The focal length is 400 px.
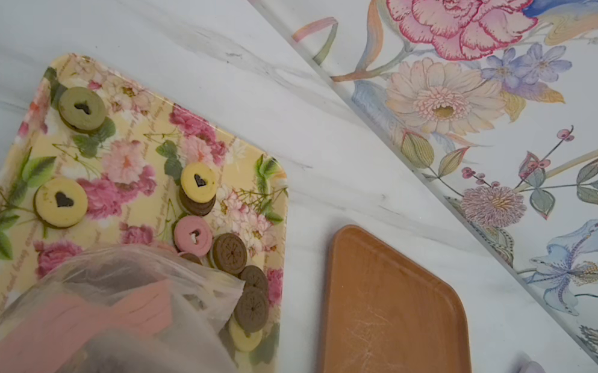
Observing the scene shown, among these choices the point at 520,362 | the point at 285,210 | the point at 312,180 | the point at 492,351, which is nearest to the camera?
the point at 285,210

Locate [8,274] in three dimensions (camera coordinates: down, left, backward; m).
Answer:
(0.046, 0.164, -0.209)

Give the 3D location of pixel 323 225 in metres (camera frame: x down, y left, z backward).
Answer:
(0.036, -0.021, -0.406)

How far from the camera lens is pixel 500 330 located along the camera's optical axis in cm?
57.4

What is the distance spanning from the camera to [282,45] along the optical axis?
465mm

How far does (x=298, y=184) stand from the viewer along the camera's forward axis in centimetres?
40.3

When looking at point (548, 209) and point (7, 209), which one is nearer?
point (7, 209)

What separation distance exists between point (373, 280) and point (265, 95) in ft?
0.682

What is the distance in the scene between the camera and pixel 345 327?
0.377m

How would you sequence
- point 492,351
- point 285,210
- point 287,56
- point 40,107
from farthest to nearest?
point 492,351
point 287,56
point 285,210
point 40,107

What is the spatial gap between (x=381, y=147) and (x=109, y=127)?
1.139 feet

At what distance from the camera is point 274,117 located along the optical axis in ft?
1.351

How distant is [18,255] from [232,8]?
1.029 feet

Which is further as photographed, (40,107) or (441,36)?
(441,36)

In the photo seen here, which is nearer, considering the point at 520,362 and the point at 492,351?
the point at 492,351

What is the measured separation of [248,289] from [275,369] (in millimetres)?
59

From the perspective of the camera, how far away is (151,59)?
0.331 m

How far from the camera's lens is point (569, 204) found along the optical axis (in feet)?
1.956

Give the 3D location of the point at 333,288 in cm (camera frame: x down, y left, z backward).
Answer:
(8.8, -2.9, -37.7)

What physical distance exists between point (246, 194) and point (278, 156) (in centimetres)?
6.5

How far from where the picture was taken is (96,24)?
305 millimetres

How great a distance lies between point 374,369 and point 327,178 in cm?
17.9

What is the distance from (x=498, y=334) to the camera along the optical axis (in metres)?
0.567
